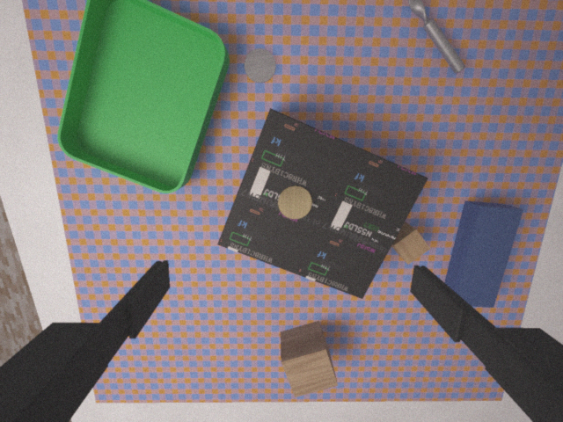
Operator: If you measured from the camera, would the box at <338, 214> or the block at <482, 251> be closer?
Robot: Looks like the box.
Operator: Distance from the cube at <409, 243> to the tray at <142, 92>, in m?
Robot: 0.252 m
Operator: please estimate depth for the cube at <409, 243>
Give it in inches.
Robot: 10.0 in or so.
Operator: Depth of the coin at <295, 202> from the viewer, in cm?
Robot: It's about 21.7 cm away.
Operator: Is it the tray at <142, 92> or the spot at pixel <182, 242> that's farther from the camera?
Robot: That's the spot at pixel <182, 242>.
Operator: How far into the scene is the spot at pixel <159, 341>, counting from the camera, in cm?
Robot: 30.0 cm, roughly.
